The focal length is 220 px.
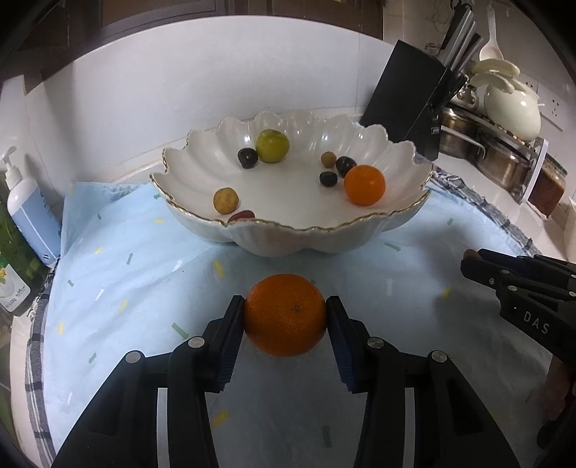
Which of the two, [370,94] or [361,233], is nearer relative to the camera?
[361,233]

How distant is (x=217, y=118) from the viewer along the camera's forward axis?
11.29 inches

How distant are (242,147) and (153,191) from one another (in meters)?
0.140

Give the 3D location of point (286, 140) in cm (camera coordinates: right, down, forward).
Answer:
(0.2, -14.4, 28.1)

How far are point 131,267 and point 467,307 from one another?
0.315 metres

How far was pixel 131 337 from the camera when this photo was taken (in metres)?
0.129

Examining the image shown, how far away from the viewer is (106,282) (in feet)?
0.550

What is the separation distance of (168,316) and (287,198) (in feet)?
0.554

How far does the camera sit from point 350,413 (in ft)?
0.325

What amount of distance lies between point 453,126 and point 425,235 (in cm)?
38.0

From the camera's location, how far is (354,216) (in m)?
0.210

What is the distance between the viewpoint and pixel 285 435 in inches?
3.62

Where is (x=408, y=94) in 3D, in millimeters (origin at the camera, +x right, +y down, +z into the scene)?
(216, -262, 276)

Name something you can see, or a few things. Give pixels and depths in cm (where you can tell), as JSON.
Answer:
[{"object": "round orange fruit", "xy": [284, 314], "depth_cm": 10.0}, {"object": "yellow-green round fruit", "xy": [272, 145], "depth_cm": 27.2}, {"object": "pale blue cloth", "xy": [137, 274], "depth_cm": 17.5}, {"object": "white pump bottle", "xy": [29, 212]}, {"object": "black knife block", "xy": [407, 112], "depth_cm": 30.0}]

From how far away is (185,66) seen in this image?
0.204m

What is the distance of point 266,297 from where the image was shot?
4.15 inches

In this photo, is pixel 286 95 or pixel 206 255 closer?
pixel 206 255

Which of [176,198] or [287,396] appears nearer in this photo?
[287,396]
